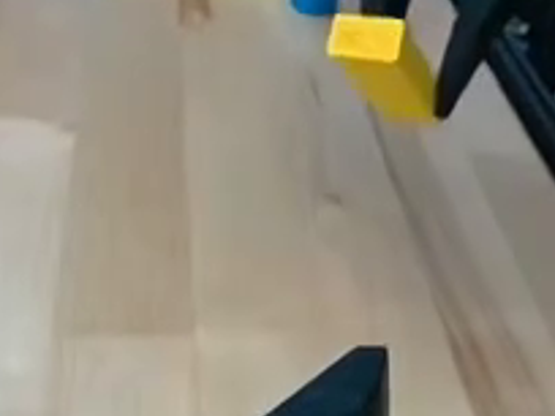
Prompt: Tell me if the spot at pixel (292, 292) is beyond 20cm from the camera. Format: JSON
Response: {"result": true}

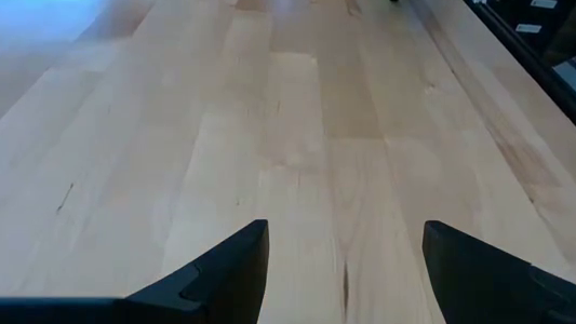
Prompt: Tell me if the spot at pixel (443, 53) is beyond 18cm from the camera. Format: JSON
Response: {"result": true}

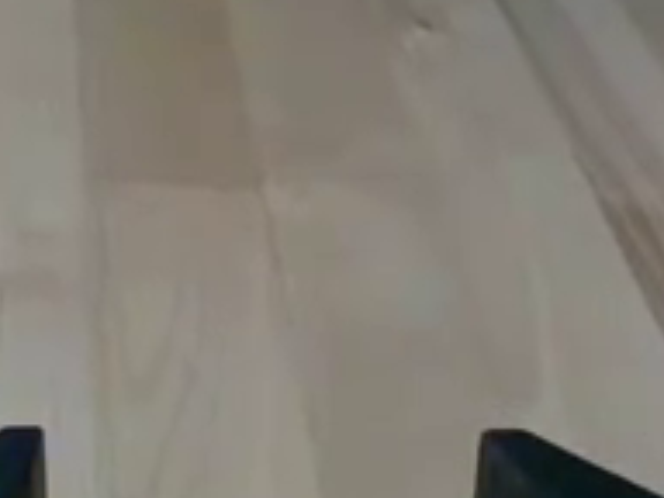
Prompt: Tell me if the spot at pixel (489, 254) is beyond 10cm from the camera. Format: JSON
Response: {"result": true}

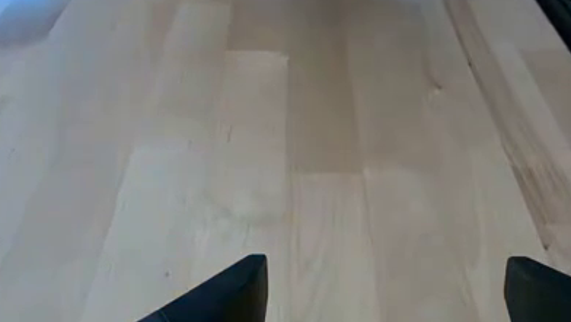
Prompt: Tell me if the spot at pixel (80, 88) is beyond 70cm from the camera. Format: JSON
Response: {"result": false}

